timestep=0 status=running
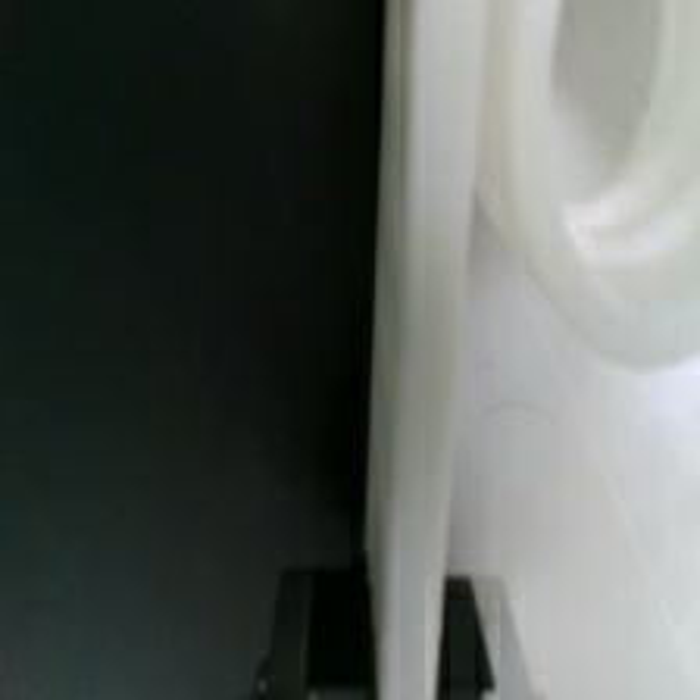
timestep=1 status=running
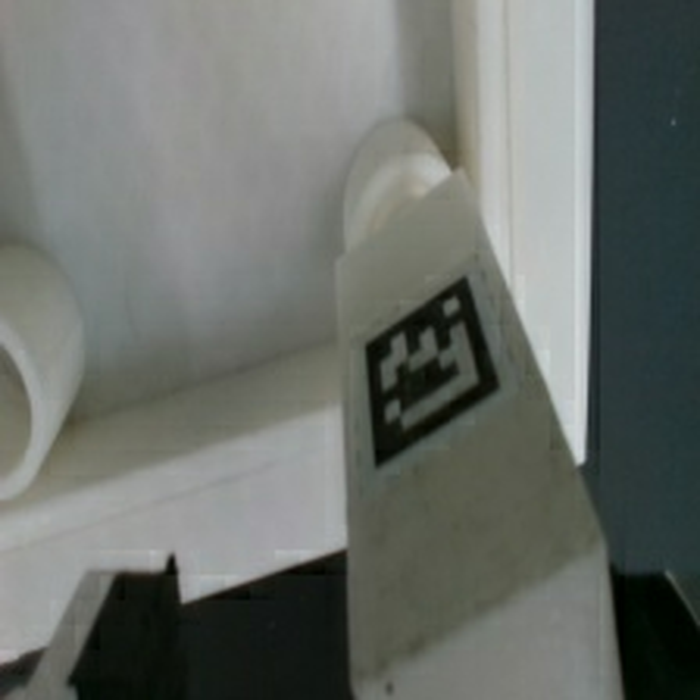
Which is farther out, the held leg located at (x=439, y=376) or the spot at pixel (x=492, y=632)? The held leg located at (x=439, y=376).
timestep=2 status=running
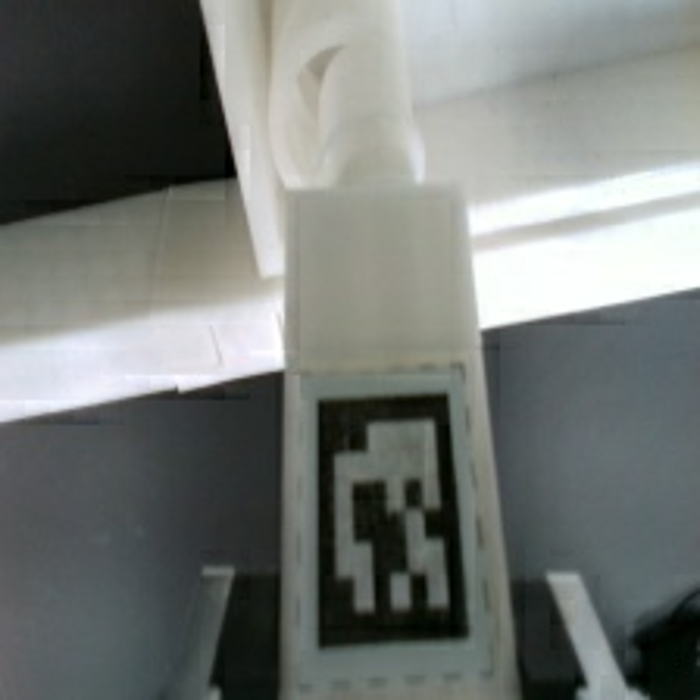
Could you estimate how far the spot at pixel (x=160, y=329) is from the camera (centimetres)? Approx. 14.6 cm.
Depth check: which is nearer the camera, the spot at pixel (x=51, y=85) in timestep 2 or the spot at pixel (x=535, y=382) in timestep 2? The spot at pixel (x=51, y=85) in timestep 2.
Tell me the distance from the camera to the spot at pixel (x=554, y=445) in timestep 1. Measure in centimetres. Approx. 6.8 cm.
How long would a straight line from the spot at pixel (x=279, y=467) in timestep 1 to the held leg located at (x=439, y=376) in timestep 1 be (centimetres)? Approx. 7.0 cm.
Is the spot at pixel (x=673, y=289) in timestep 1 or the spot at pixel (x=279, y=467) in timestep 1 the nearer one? The spot at pixel (x=279, y=467) in timestep 1.
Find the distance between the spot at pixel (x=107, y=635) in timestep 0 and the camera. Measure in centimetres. Approx. 11.7 cm.
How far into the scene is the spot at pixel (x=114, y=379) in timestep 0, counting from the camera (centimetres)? Approx. 10.5 cm.
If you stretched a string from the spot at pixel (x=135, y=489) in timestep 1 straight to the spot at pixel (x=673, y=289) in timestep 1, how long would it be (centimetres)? Approx. 17.6 cm.
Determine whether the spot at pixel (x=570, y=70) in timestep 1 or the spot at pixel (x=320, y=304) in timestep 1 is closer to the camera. The spot at pixel (x=570, y=70) in timestep 1.
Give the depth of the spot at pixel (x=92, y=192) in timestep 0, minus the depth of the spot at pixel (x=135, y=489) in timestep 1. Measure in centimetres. -4.3 cm.
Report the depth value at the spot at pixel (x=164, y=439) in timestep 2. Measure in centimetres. Approx. 22.3 cm.
